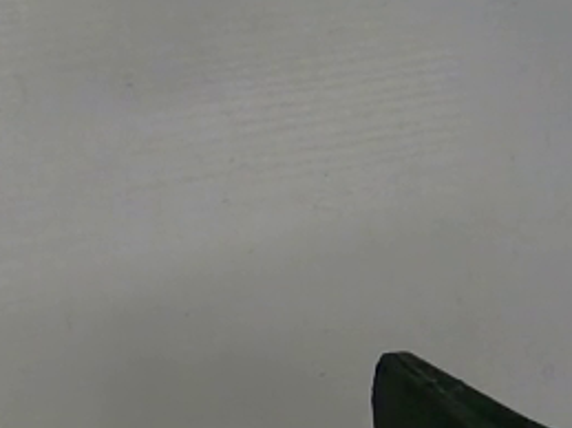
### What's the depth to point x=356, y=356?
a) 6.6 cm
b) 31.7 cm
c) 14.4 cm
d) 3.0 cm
b

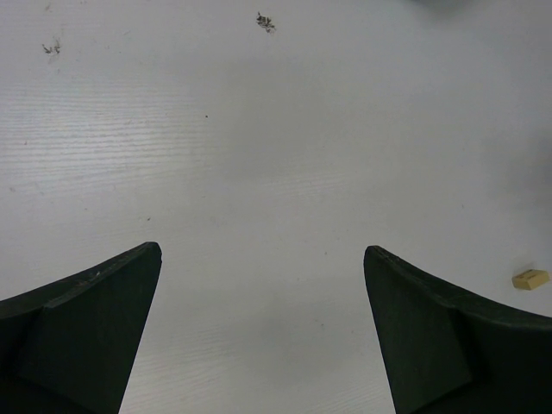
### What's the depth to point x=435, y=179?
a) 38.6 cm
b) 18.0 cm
a

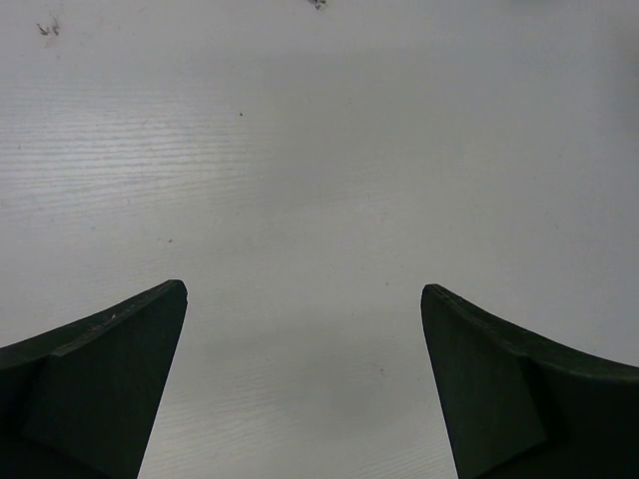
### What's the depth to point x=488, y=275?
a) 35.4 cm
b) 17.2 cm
a

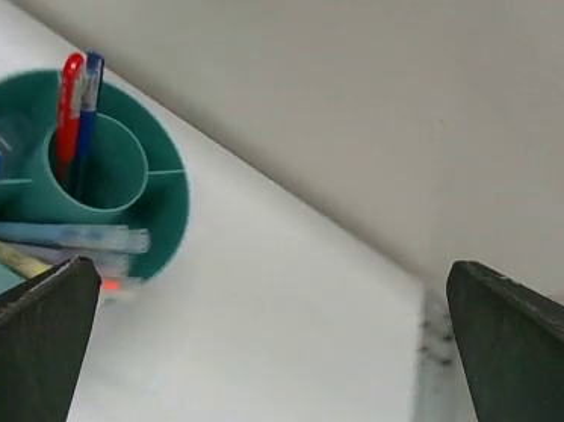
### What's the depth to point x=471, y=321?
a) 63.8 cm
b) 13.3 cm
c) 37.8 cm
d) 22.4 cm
b

